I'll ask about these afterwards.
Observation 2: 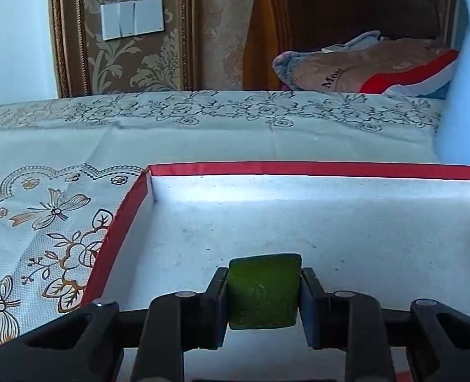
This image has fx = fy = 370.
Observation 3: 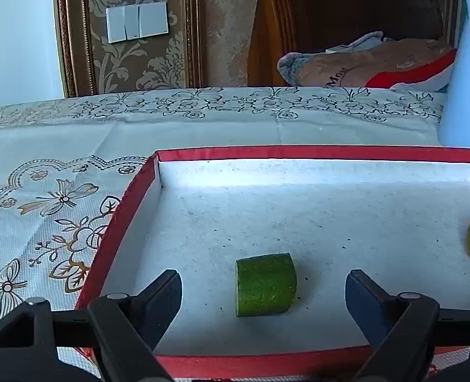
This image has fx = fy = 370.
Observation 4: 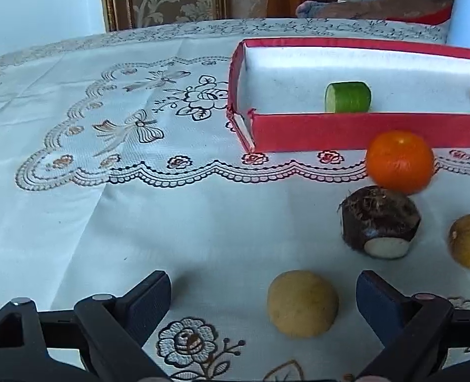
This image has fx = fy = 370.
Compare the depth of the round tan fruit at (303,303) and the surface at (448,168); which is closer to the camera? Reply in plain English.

That would be the round tan fruit at (303,303).

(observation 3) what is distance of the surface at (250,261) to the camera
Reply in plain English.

Looks like 19.6 cm.

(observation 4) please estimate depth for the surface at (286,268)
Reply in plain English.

It's about 17.6 cm away.

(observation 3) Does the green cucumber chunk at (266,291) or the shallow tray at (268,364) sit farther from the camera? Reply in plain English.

The green cucumber chunk.

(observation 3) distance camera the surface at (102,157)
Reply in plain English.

That's 38.3 cm.

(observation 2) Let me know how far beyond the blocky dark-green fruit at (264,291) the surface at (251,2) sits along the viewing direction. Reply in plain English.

Looks like 101.7 cm.

